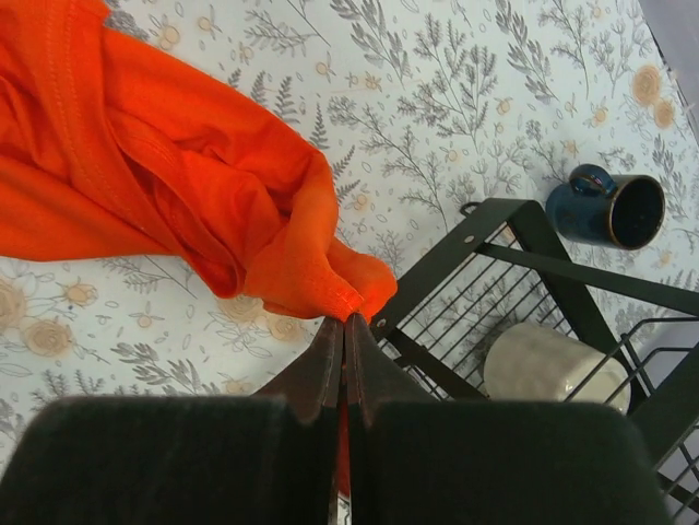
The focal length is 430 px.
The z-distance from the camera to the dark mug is 35.5 cm.
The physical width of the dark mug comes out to 5.9 cm.
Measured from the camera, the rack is 41.2 cm away.
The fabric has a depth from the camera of 26.9 cm.
